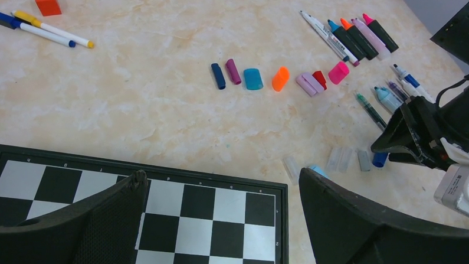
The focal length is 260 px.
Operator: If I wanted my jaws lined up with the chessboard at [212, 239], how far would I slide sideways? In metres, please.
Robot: 0.013 m to the left
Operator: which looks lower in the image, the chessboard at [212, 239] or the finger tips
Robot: the chessboard at [212, 239]
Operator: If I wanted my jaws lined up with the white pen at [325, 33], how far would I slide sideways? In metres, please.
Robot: 0.187 m to the right
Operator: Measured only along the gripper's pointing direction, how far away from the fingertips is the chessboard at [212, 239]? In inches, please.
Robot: 0.5 in
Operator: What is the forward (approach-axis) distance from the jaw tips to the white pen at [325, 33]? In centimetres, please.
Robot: 37.6 cm
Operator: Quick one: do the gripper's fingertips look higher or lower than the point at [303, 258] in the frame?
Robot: higher
